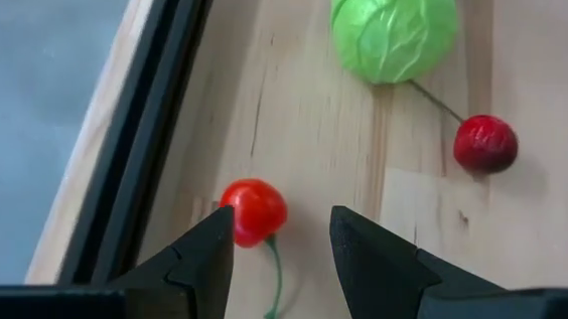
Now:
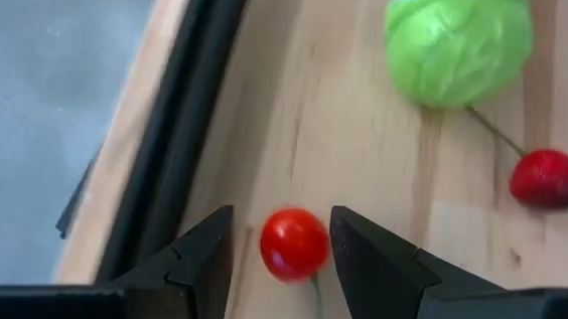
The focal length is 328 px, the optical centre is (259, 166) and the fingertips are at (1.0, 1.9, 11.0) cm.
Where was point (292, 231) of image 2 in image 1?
[249, 198]
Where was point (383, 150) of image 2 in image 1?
[338, 126]
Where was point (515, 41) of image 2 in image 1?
[439, 16]
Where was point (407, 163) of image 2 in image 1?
[361, 137]
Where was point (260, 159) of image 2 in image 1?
[224, 141]
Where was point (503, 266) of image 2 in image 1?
[452, 229]
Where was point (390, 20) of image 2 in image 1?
[332, 6]
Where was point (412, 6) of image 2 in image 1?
out of view
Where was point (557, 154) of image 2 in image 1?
[490, 119]
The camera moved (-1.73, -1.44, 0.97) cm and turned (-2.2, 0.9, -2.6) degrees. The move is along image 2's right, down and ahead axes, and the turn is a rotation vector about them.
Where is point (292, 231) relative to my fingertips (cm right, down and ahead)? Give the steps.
Match in image 1: (249, 198)
Lens distortion: small
Without the rotation = (249, 198) rotated by (2.2, -0.9, 2.6) degrees = (243, 185)
Parallax in x = 243 - 292 = -49 px
Pixels from centre = 243 - 259 = -16 px
Depth = (focal length × move right - pixels from centre × move ahead) / parallax = (328 × (-1.73) - (-16) × 0.97) / (-49) = (-567.44 - (-15.52)) / (-49) = -551.92 / (-49) = 11.3 cm
Right of the camera = (x - centre x) × depth / focal length = (292 - 259) × 11.3 / 328 = 1.1 cm
Down from the camera = (y - centre y) × depth / focal length = (231 - 166) × 11.3 / 328 = 2.2 cm
From the fingertips = (right, down, depth) - fingertips = (1.1, 2.2, 11.3) - (1.0, 1.9, 11.0) = (0.1, 0.3, 0.3) cm
Between the fingers? yes
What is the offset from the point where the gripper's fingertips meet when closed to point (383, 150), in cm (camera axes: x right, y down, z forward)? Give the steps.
Match in image 1: (338, 126)
Lens distortion: small
Without the rotation = (338, 126) rotated by (2.2, -0.9, 2.6) degrees = (335, 117)
Parallax in x = 335 - 383 = -48 px
Pixels from centre = 335 - 259 = 76 px
Depth = (focal length × move right - pixels from centre × move ahead) / parallax = (328 × (-1.73) - 76 × 0.97) / (-48) = (-567.44 - 73.72) / (-48) = -641.16 / (-48) = 13.4 cm
Right of the camera = (x - centre x) × depth / focal length = (383 - 259) × 13.4 / 328 = 5.1 cm
Down from the camera = (y - centre y) × depth / focal length = (150 - 166) × 13.4 / 328 = -0.7 cm
From the fingertips = (right, down, depth) - fingertips = (5.1, -0.7, 13.4) - (1.0, 1.9, 11.0) = (4.1, -2.6, 2.4) cm
Between the fingers? no
